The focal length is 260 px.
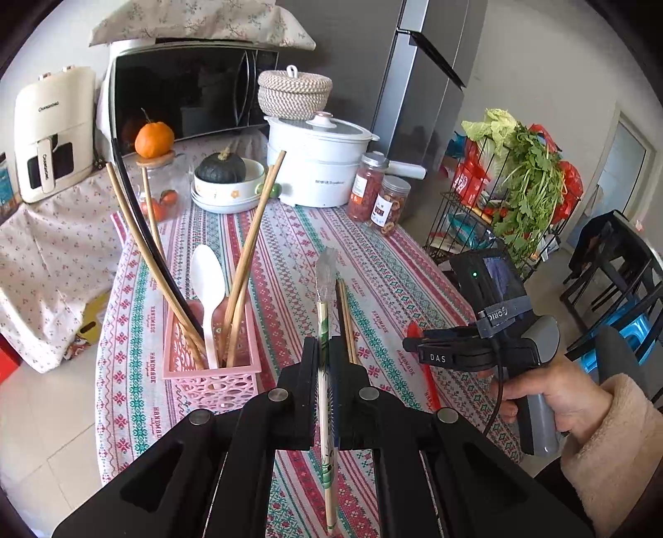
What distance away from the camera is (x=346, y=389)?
0.080 meters

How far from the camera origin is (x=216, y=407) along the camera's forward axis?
0.220m

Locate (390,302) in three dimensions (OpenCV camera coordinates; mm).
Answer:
(104, 37, 389)

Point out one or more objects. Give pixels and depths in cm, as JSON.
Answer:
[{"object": "white cooker", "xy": [319, 165], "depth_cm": 46.6}, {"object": "pink basket", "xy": [215, 379], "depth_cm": 17.7}, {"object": "squash", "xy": [219, 167], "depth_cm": 42.6}, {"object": "white spoon", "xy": [207, 285], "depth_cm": 19.3}]

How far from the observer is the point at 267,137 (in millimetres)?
730

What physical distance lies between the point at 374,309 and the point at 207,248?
0.860 feet

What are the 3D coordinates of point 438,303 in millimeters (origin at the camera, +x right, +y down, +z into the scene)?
(196, 42, 403)

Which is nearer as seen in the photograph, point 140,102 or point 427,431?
point 427,431

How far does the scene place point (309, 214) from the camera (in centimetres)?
53.2

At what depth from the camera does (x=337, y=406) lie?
7.3cm

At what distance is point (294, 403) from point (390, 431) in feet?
0.102

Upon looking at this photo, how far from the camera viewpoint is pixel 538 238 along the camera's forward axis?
0.332 meters

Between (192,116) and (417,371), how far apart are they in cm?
70.2

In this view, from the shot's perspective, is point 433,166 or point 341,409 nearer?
point 341,409

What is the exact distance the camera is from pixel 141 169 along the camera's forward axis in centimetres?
36.3

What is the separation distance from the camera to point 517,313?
186 millimetres

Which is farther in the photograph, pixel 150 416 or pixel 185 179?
pixel 185 179

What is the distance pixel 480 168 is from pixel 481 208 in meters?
0.096
